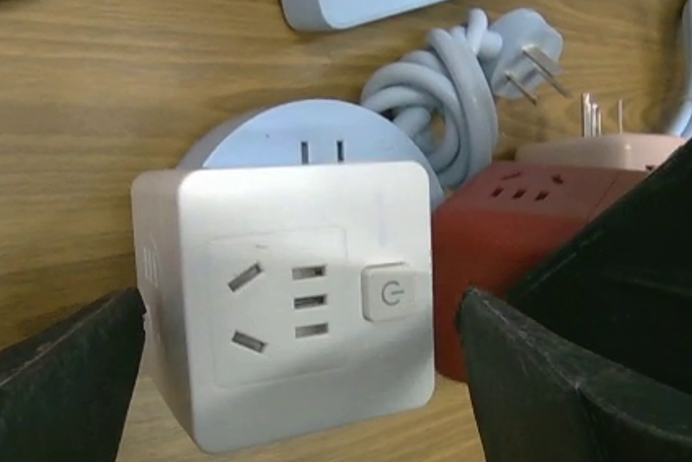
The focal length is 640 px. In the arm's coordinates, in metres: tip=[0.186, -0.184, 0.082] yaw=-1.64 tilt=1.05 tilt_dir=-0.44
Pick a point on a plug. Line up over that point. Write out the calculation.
Plug: at (283, 276)
Where the gripper would land: (300, 302)
Offset right in the picture ≈ -0.011 m
Offset up in the picture ≈ 0.006 m
Picture right, in the arm's axes = (cos(yaw), sin(yaw)) = (cos(-1.64), sin(-1.64)) = (-0.069, -0.998)
Picture up, in the arm's axes = (-sin(yaw), cos(yaw)) = (0.998, -0.069)
Move = offset right * picture right + offset up * picture up = -0.011 * (-0.069, -0.998) + 0.006 * (0.998, -0.069) = (0.007, 0.011) m
Goal = tip + move = (0.186, -0.184) + (0.007, 0.011) = (0.193, -0.173) m
Distance to move = sqrt(0.007^2 + 0.011^2) = 0.013 m
Lined up before moving (within 0.02 m)? 0.013 < 0.02, so yes
